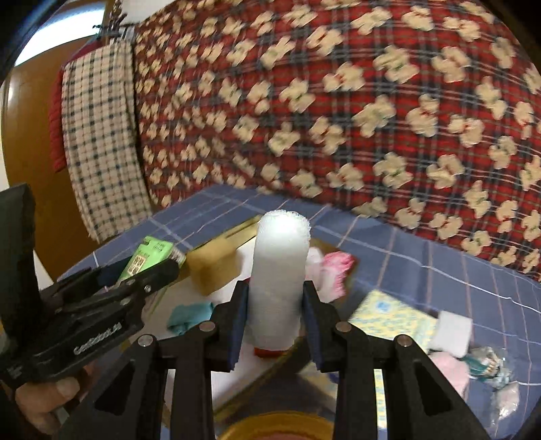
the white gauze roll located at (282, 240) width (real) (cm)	2.9
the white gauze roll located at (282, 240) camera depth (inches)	4.4
